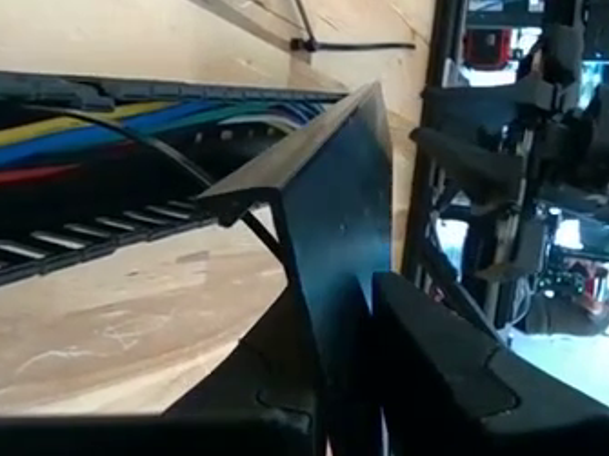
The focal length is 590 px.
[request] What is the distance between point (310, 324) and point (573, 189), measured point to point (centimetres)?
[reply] About 36.7 centimeters.
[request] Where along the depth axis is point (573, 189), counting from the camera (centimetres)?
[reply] About 38.8 centimeters.
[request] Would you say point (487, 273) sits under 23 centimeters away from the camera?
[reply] Nope.
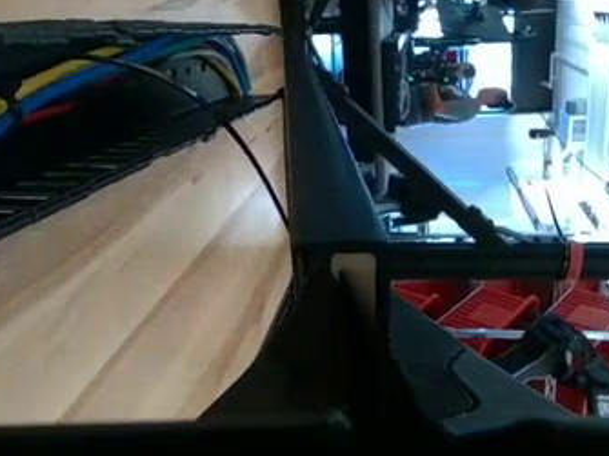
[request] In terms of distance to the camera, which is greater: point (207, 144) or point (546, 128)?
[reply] Point (546, 128).
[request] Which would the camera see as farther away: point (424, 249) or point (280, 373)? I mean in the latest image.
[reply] Point (424, 249).
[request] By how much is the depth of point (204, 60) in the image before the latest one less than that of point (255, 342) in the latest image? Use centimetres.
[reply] 24.1 centimeters.
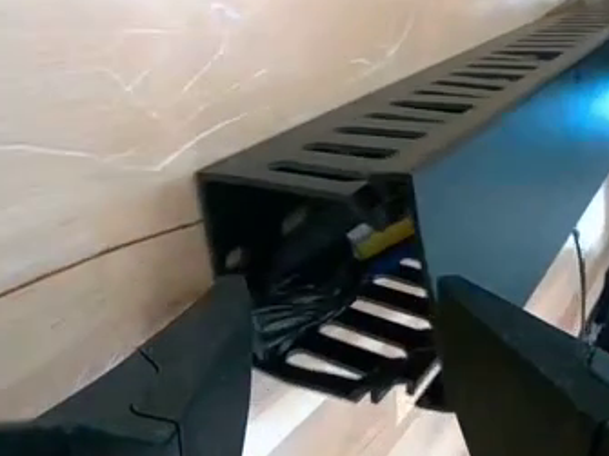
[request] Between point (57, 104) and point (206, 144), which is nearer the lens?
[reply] Point (57, 104).
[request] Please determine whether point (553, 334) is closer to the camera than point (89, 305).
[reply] Yep.
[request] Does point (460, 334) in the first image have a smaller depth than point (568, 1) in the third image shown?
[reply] Yep.
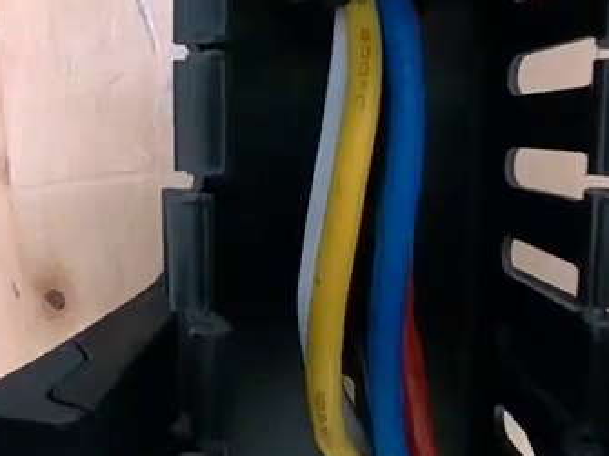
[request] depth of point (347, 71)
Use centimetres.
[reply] About 8.7 centimeters.
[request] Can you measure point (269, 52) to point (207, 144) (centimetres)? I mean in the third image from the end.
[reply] About 19.3 centimeters.
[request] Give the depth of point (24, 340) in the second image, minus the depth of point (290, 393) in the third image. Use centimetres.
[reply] 3.7 centimeters.
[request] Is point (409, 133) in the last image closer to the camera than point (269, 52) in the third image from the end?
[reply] Yep.
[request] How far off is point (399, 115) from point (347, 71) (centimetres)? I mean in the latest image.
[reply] About 1.0 centimeters.
